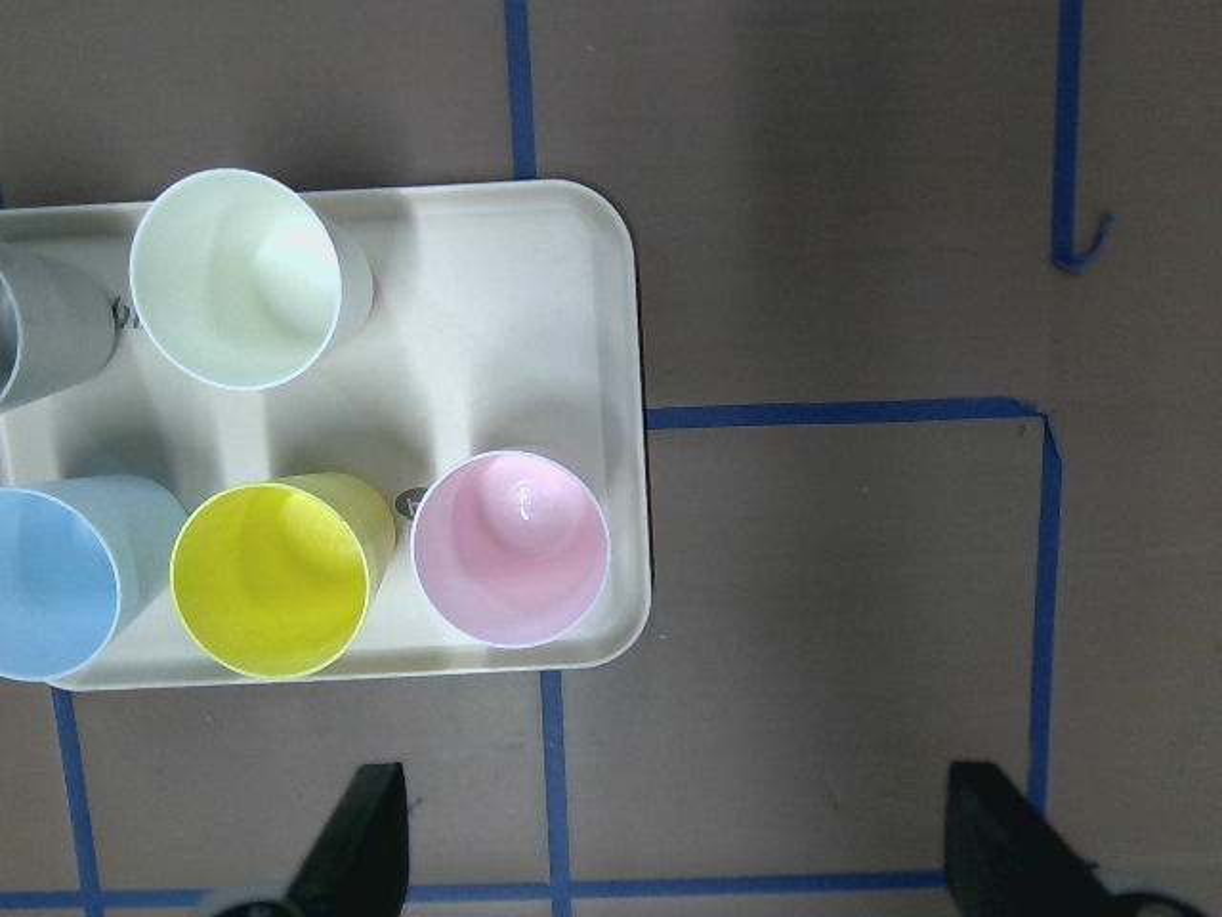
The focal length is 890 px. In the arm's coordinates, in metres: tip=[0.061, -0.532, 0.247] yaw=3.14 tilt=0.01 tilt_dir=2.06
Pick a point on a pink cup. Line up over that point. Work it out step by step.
Pink cup: pixel (510, 539)
Where the gripper would land: (645, 522)
Offset right in the image ≈ -0.064 m
Offset up in the image ≈ -0.008 m
Image right, in the arm's axes = (cos(yaw), sin(yaw)) = (cos(3.14), sin(3.14)) = (-1.000, 0.002)
Image up, in the arm's axes = (-sin(yaw), cos(yaw)) = (-0.002, -1.000)
Move = offset right * image right + offset up * image up = -0.064 * (-1.000, 0.002) + (-0.008) * (-0.002, -1.000) = (0.064, 0.008) m
Goal = tip + move = (0.061, -0.532) + (0.064, 0.008) = (0.125, -0.524) m
Length of the move = sqrt(0.064^2 + 0.008^2) = 0.064 m
Lined up before the move (within 0.02 m)? 0.064 >= 0.02, so no
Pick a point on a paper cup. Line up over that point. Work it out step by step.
Paper cup: pixel (277, 568)
Where the gripper would land: (645, 522)
Offset right in the image ≈ -0.165 m
Offset up in the image ≈ -0.014 m
Image right, in the arm's axes = (cos(yaw), sin(yaw)) = (cos(3.14), sin(3.14)) = (-1.000, 0.002)
Image up, in the arm's axes = (-sin(yaw), cos(yaw)) = (-0.002, -1.000)
Move = offset right * image right + offset up * image up = -0.165 * (-1.000, 0.002) + (-0.014) * (-0.002, -1.000) = (0.165, 0.014) m
Goal = tip + move = (0.061, -0.532) + (0.165, 0.014) = (0.226, -0.518) m
Length of the move = sqrt(0.165^2 + 0.014^2) = 0.166 m
Lined up before the move (within 0.02 m)? 0.166 >= 0.02, so no
